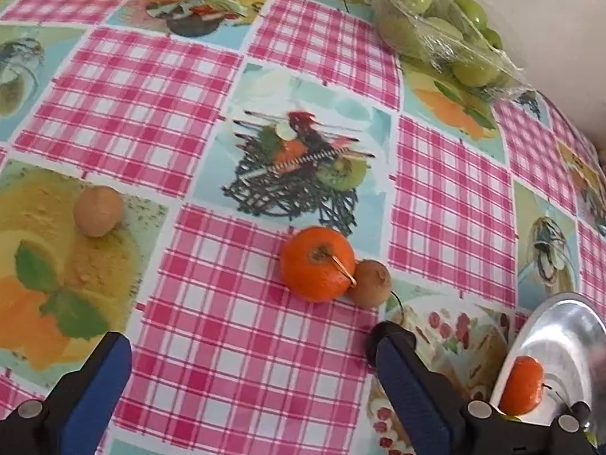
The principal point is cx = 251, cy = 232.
Along the camera axes (x right, y down, z forward), how far is the tangerine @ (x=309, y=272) from the camera in each direction? Give signed values in centimeters.
[2.6, 1.3, 16.1]
